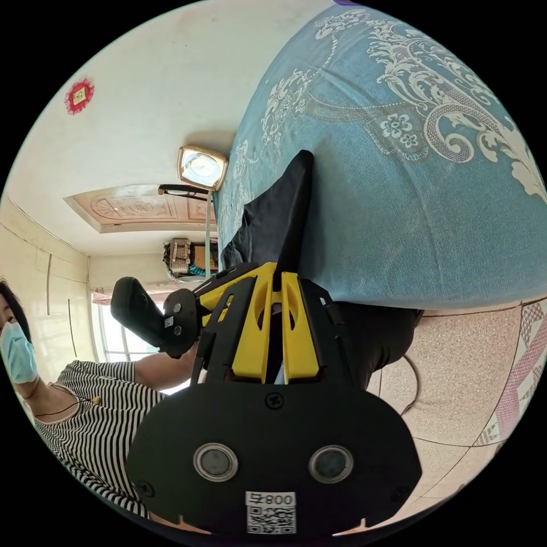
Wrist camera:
(1) Who's farther from the camera here, point <153, 202> or point <225, 165>?
A) point <225, 165> B) point <153, 202>
Solution: B
(2) Can you tell me whether point <133, 255> or point <135, 244> is closer to the camera?
A) point <135, 244> B) point <133, 255>
Solution: A
(3) Point <201, 229> — depth?
A) 3.28 m B) 4.67 m C) 2.31 m D) 1.62 m
Solution: D
(4) What distance separates point <249, 180> from the camera?
A) 0.86 m B) 1.88 m C) 0.39 m
Solution: C
(5) Please report the distance between the lens and point <163, 252>.
A) 2.97 m B) 2.04 m
Solution: B
(6) How far apart are point <201, 229> and point <153, 202> in real space, point to point?
A) 0.41 m B) 0.64 m C) 0.27 m
Solution: B
(7) Point <249, 180> to point <163, 252>, how far?
A) 3.96 m B) 2.30 m C) 6.81 m D) 11.72 m
Solution: B
(8) Distance, point <133, 255> to point <225, 165>?
A) 2.25 m B) 4.45 m
Solution: A
